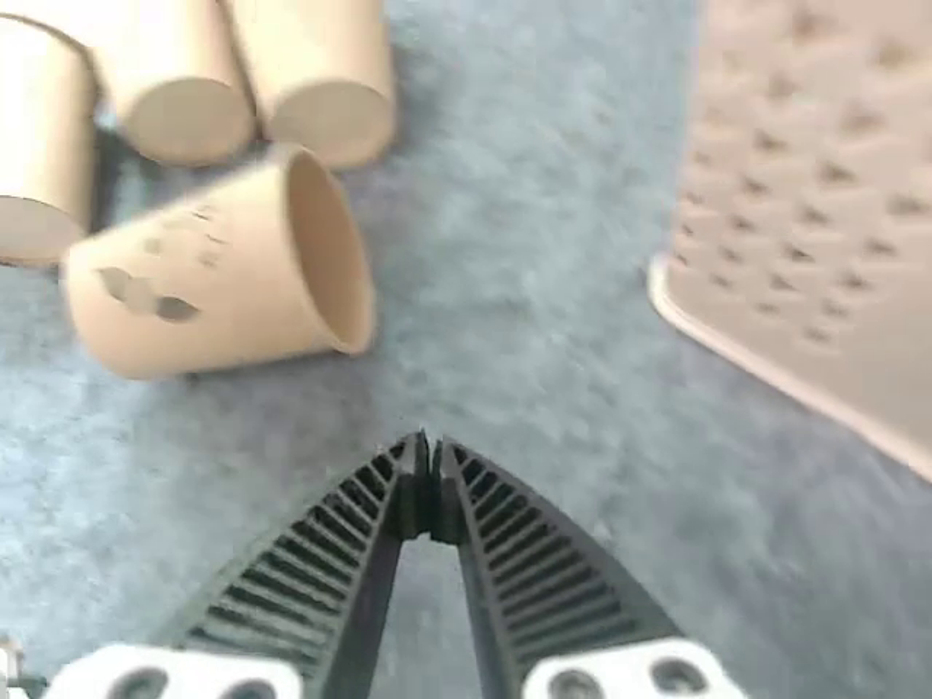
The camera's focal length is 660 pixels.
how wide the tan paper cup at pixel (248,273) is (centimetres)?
About 5.5 cm.
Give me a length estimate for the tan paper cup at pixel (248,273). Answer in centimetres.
About 10.0 cm.
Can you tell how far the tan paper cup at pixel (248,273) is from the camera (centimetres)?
About 19.4 cm.
